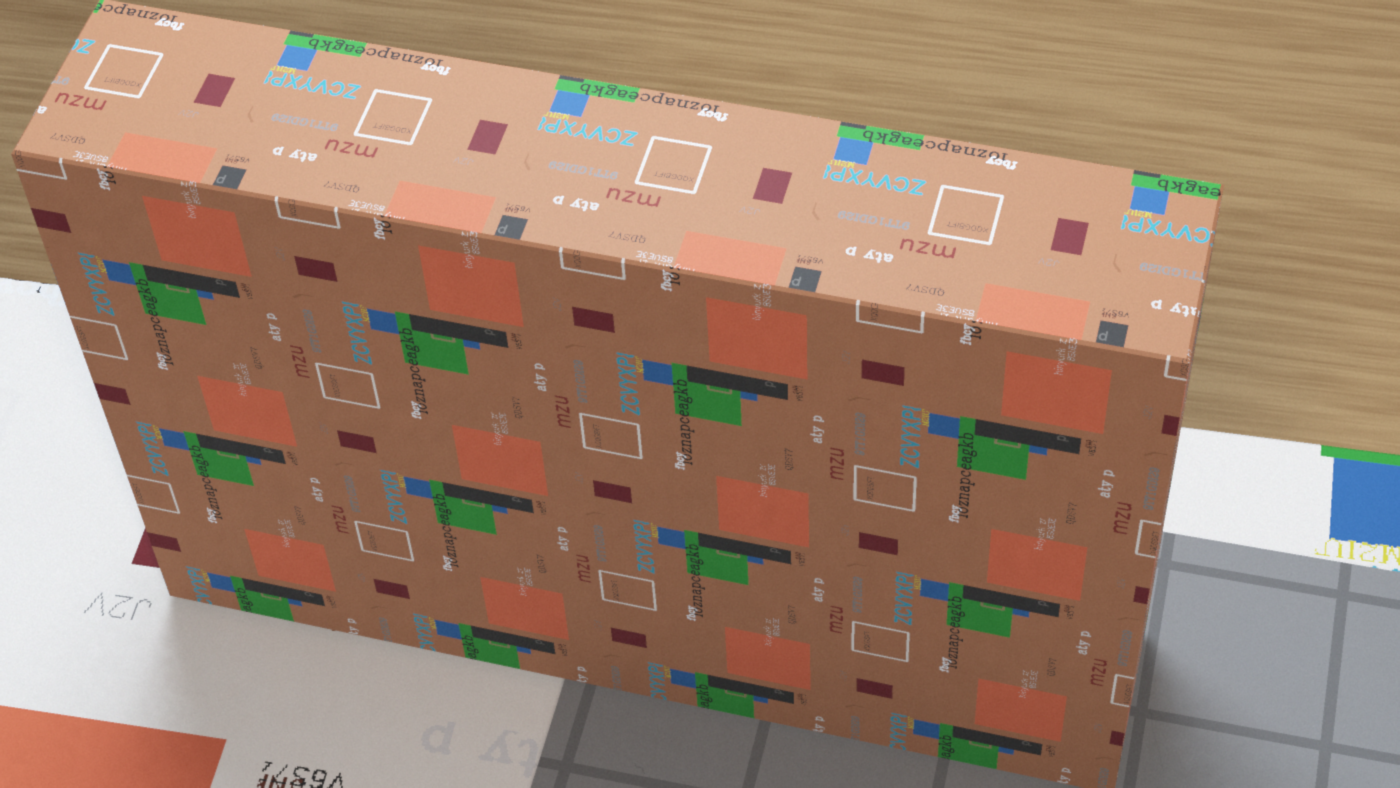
Q: The spot at (x=150, y=417) to the box at (x=631, y=379), how far, in inches? No need to be exact. Say it as you would aloud.
A: six inches
Q: Check whether the spot at (x=547, y=731) lies at a greater depth than the box at (x=631, y=379).
A: yep
Q: How far is the spot at (x=1031, y=462) from me, looking through this camera, in inches? No need to be exact. Say it as you would aloud.
A: twenty-five inches
Q: I need to know which of the spot at (x=1204, y=173) and the spot at (x=150, y=417) is farther from the camera.
A: the spot at (x=1204, y=173)
Q: How far does the spot at (x=394, y=464) lie from the point of view of this shot, in inches? No need to be exact. Say it as you would aloud.
A: twenty-eight inches
Q: Compute the norm of the vector from the spot at (x=547, y=731) to the spot at (x=394, y=464). (Unit: inches) No need to be exact. Say it as you would aloud.
A: four inches
Q: How far into the scene is the spot at (x=963, y=753), counting from the camera, in inches? No need to be exact. Say it as you would aloud.
A: twenty-nine inches
